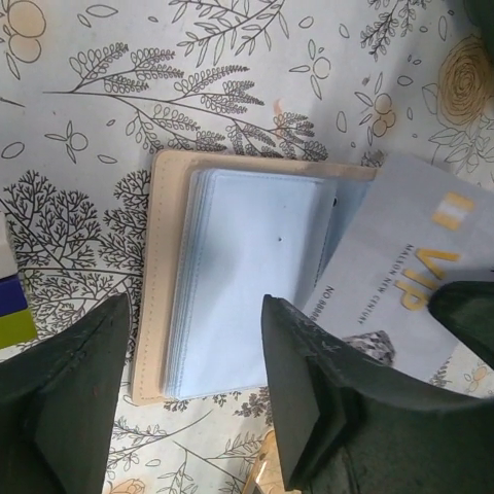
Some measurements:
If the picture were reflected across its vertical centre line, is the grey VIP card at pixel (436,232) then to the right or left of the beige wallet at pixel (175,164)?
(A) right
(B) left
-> B
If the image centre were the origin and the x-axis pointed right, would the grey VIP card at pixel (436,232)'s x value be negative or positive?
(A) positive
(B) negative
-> A
